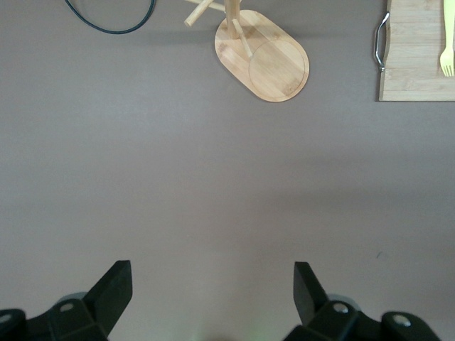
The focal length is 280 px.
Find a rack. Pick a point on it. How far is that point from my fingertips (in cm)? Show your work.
Where the fingertips would meet: pixel (212, 277), depth ≈ 16.4 cm
Rack: pixel (263, 57), depth ≈ 58.3 cm
Ahead = object depth − fingertip depth = 58.3 − 16.4 = 41.9 cm
Right of the fingertips ≈ 8.2 cm
Down from the fingertips ≈ -30.9 cm
Total distance = √(ahead² + right² + down²) = √(41.9² + 8.2² + (-30.9)²) = 52.7 cm
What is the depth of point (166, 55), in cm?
59.8
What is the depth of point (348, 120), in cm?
60.9
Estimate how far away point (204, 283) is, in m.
0.683
